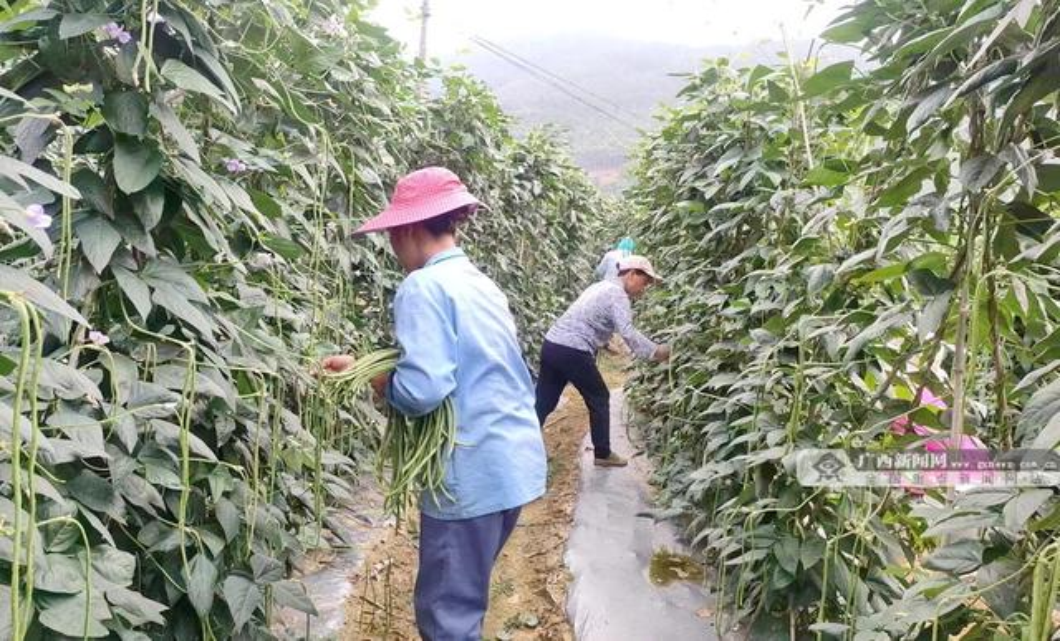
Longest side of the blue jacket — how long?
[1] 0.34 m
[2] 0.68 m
2
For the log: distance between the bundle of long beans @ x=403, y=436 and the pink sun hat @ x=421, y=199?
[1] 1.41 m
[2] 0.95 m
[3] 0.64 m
3
